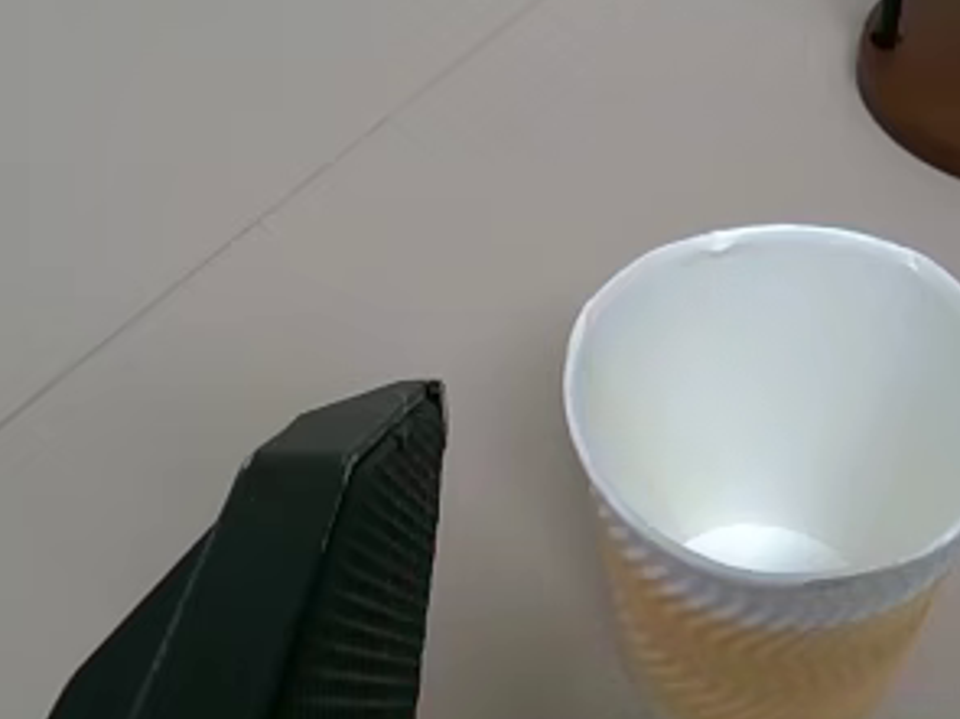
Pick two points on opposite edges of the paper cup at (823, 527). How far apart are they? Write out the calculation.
Real size: about 8.7 cm
Edge pixels: (748, 228), (869, 711)
Apparent size = sqrt((869 - 748)^2 + (711 - 228)^2) = 498 px
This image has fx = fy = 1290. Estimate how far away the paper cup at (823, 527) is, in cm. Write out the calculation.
Distance from the camera = focal length * real size / apparent size = 1290 * 8.7 / 498 = 22.5 cm
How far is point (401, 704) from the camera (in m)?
0.084
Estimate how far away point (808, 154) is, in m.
0.346
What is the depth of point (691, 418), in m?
0.234
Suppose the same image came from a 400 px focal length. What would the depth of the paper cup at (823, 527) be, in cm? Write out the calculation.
Distance from the camera = focal length * real size / apparent size = 400 * 8.7 / 498 = 7.0 cm
